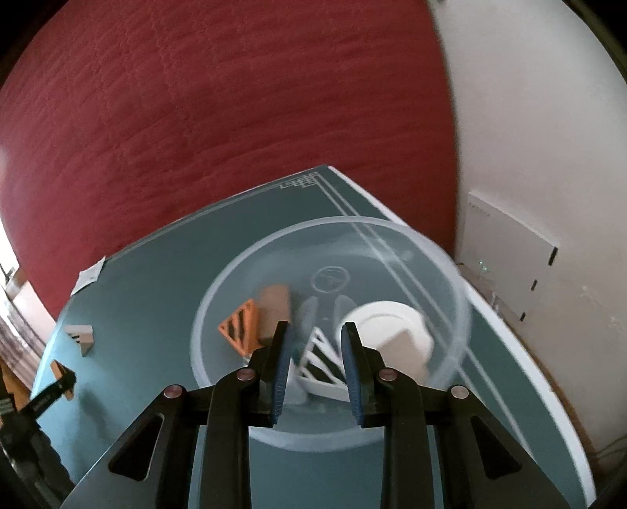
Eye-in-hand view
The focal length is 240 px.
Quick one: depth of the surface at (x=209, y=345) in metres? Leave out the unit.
0.177
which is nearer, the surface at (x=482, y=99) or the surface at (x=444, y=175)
surface at (x=482, y=99)
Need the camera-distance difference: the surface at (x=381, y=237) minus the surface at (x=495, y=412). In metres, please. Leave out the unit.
0.136
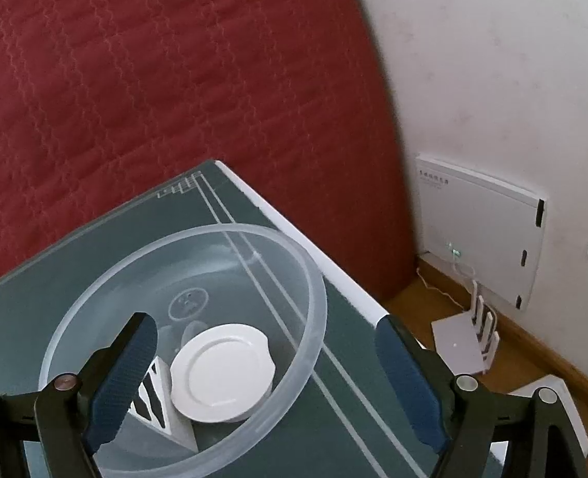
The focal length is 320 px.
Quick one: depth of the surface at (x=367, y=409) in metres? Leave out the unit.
0.144
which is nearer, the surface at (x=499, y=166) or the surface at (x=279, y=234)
surface at (x=279, y=234)
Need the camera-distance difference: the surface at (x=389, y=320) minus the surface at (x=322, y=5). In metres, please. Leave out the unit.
-0.485
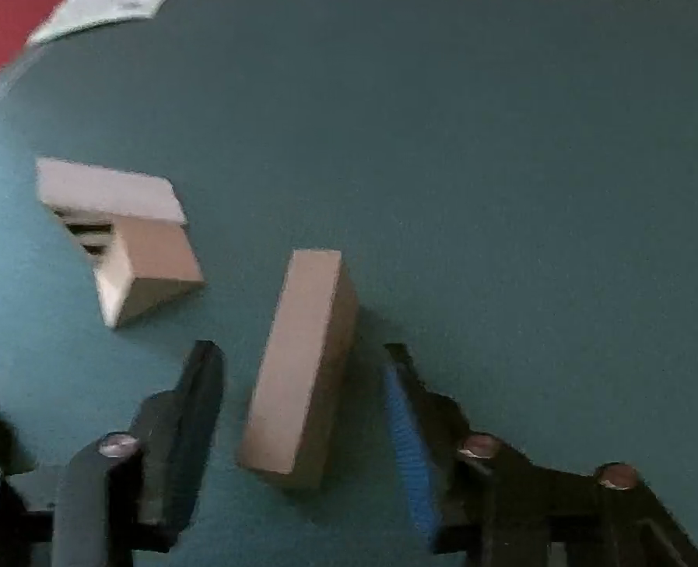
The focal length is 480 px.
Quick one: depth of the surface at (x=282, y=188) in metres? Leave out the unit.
0.183
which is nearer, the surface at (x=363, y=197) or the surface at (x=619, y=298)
surface at (x=619, y=298)
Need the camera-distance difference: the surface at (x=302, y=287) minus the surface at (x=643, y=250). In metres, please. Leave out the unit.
-0.026
